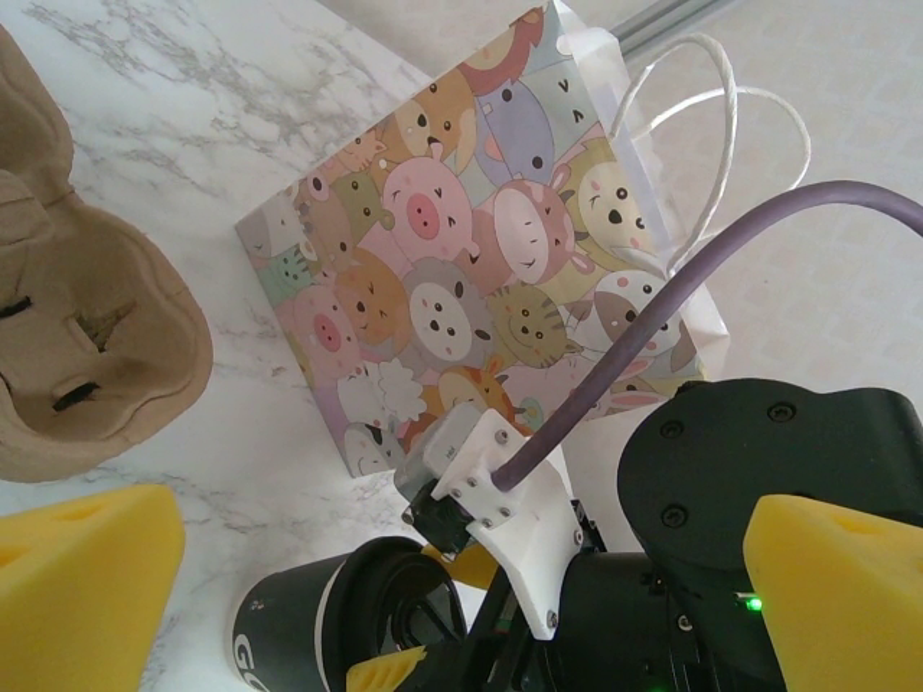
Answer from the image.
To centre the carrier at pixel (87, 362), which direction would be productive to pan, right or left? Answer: Left
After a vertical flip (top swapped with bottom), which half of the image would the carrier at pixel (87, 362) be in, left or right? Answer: Left
